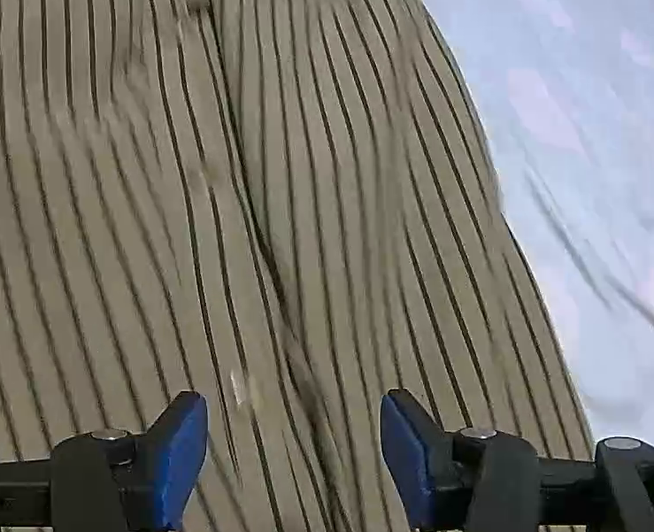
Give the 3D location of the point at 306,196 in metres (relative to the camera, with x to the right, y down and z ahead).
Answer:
(-0.008, -0.029, 0.273)

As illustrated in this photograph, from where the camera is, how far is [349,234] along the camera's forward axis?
0.27m

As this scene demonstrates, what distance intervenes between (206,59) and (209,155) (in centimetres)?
5.9

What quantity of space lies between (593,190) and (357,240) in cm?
20.6

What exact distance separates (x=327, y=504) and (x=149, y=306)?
0.09 m

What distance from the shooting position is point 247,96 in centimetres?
28.4

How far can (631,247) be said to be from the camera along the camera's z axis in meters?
0.38

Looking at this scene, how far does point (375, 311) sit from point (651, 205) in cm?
27.7

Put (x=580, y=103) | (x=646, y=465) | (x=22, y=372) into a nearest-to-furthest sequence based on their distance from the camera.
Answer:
(x=646, y=465), (x=22, y=372), (x=580, y=103)

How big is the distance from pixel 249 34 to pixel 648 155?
0.34 meters

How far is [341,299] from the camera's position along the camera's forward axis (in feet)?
0.84

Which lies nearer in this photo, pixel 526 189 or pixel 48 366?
pixel 48 366

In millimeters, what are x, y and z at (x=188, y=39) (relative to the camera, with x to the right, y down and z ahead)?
(-67, -110, 300)

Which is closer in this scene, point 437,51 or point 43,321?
point 43,321

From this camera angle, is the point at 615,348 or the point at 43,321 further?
the point at 615,348

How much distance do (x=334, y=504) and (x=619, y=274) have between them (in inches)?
9.21

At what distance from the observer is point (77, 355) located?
20.0cm

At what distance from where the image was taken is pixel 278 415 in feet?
0.74

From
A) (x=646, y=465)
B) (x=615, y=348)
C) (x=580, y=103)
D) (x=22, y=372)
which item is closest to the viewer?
(x=646, y=465)

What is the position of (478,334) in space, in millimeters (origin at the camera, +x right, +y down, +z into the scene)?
(66, 30, 278)

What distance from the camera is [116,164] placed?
0.25 metres

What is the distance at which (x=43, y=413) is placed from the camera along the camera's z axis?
18.5cm

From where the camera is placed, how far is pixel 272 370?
23.5cm
